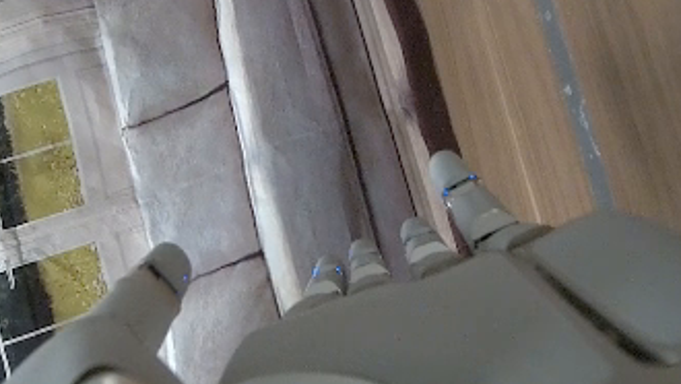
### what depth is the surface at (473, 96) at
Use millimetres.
~418 millimetres

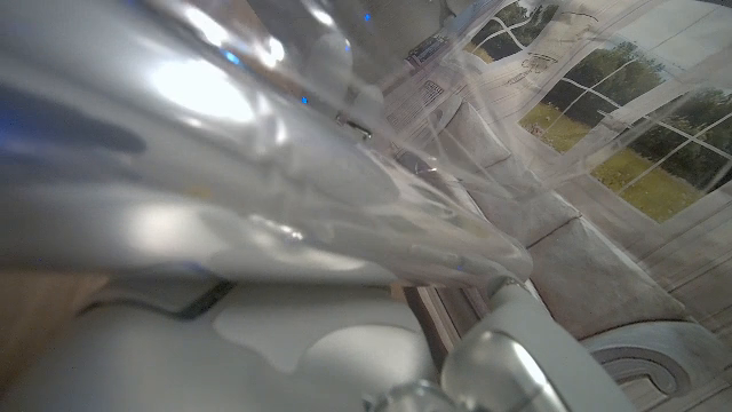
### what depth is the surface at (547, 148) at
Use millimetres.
~568 millimetres

